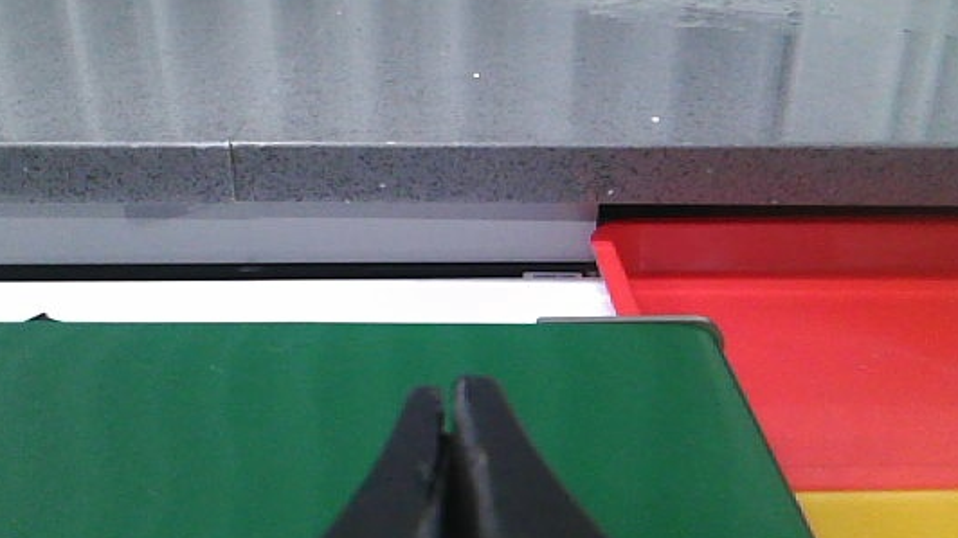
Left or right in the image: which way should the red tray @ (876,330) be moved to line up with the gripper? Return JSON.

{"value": "left"}

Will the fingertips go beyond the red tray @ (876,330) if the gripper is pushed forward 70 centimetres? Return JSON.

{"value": true}

